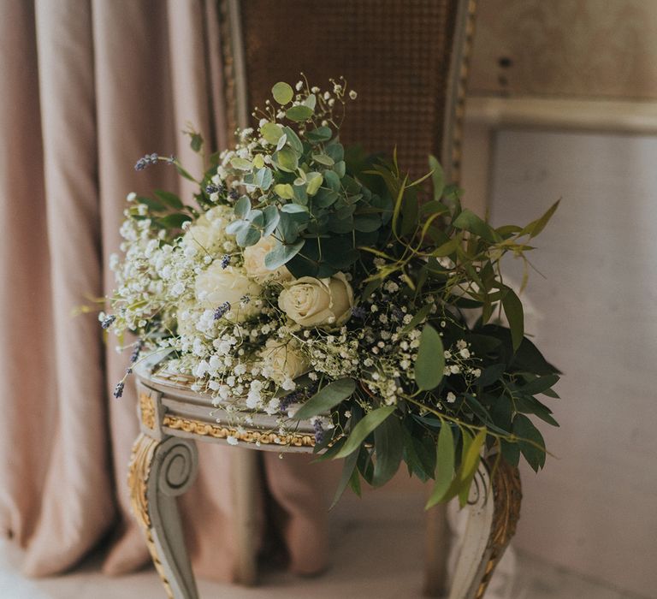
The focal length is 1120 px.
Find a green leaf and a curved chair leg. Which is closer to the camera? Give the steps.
Green leaf: pixel (443, 465), depth: about 105.0 cm
Curved chair leg: pixel (486, 529), depth: about 128.4 cm
Compare the depths: 105.0 < 128.4
Answer: green leaf
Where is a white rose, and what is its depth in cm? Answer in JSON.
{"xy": [317, 300], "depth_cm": 112.6}
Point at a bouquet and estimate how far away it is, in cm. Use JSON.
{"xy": [336, 301], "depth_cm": 114.7}
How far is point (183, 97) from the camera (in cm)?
162.7
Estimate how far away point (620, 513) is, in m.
1.716
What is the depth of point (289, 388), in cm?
113.5
